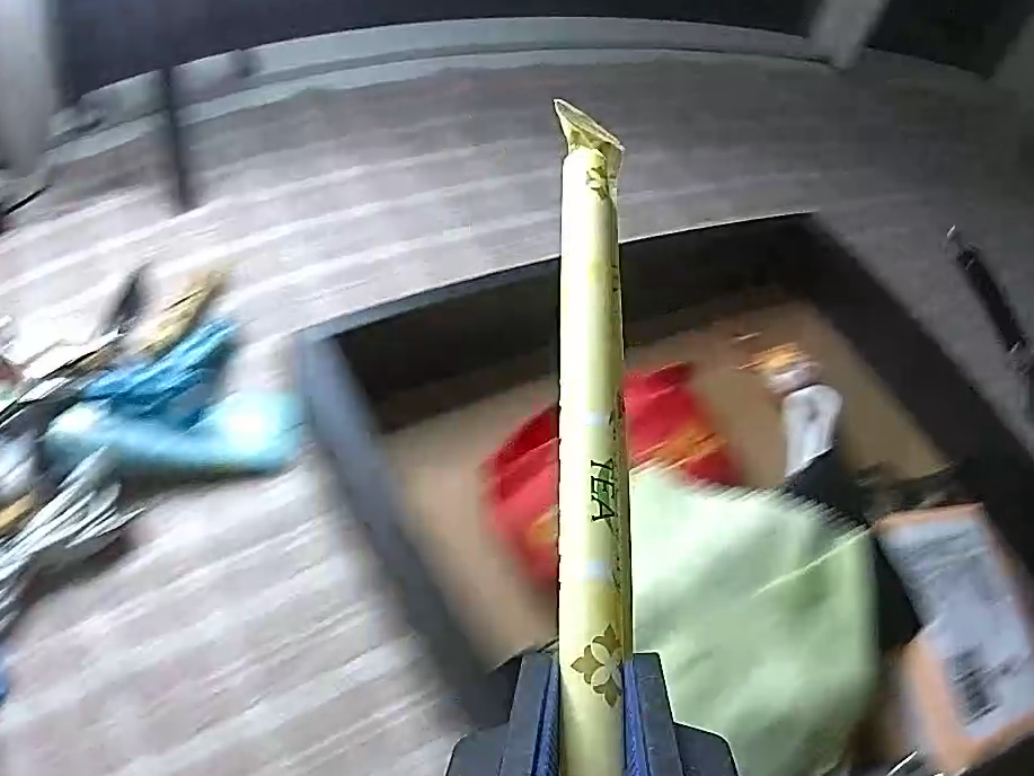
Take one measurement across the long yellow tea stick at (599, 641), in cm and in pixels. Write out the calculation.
Physical size ≈ 1.3 cm
Opposite edges: (558, 641), (633, 642)
Size in the image = √((633 − 558)² + (642 − 641)²) = 75 px
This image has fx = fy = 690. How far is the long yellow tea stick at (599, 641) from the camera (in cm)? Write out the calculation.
Depth = focal length × physical size ÷ size in the image = 690 × 1.3 ÷ 75 = 12.0 cm
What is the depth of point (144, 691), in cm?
20.5
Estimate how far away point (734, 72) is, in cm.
62.5
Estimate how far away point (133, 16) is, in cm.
31.1
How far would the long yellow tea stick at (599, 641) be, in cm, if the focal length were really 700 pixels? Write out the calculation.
Depth = focal length × physical size ÷ size in the image = 700 × 1.3 ÷ 75 = 12.1 cm
